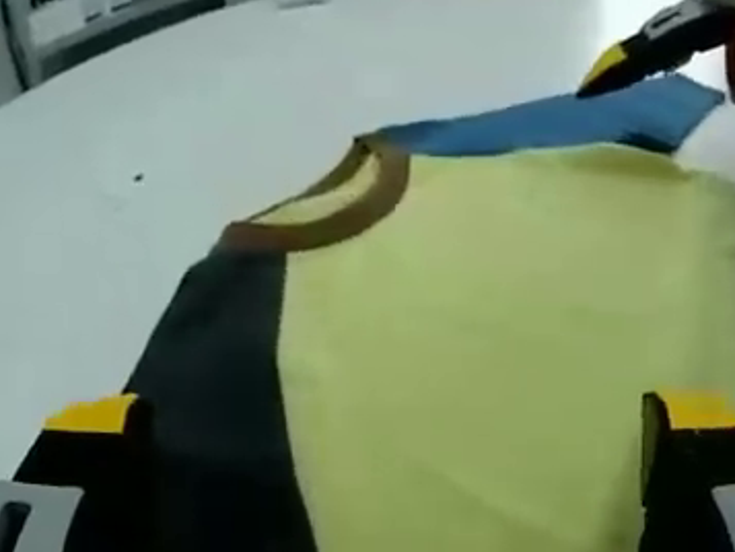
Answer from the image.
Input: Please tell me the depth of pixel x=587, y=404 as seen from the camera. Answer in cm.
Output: About 16 centimetres
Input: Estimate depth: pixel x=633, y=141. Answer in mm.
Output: About 288 millimetres
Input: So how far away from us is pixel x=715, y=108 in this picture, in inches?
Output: About 14 inches
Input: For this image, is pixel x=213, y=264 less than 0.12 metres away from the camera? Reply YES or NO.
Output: NO
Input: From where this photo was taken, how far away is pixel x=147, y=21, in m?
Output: About 1.95 metres
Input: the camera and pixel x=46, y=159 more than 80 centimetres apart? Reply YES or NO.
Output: NO
